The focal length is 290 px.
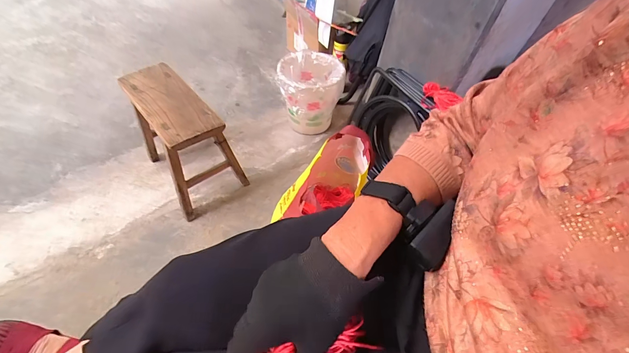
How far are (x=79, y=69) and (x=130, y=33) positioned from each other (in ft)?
1.008

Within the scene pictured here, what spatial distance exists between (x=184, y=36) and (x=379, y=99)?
1013 millimetres

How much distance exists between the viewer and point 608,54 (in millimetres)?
177

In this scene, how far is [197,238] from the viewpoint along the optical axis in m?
0.808

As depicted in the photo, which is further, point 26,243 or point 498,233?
point 26,243

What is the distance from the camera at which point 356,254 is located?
0.844 ft

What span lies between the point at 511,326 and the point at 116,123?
4.125 ft

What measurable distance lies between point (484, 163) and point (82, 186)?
1.084 meters

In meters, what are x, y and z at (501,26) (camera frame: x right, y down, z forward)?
(0.405, -0.324, 0.625)

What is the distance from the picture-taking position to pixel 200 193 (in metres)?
0.895

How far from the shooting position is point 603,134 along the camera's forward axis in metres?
0.169

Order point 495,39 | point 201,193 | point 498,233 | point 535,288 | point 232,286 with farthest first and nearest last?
1. point 201,193
2. point 495,39
3. point 232,286
4. point 498,233
5. point 535,288

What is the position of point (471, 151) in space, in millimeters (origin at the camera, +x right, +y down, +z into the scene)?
(169, -26, 310)

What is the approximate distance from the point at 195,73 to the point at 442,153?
3.894 ft

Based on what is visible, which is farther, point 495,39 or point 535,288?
point 495,39

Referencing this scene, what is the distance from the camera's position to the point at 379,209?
28.0 centimetres

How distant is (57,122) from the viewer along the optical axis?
1.037m

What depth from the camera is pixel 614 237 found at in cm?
15.8

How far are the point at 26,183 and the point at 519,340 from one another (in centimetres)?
125.5

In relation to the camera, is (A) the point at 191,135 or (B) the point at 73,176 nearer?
(A) the point at 191,135

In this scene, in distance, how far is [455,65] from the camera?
2.206 feet

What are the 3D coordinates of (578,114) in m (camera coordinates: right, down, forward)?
(0.174, -0.041, 0.191)

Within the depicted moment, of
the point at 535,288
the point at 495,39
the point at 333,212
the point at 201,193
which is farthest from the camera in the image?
the point at 201,193
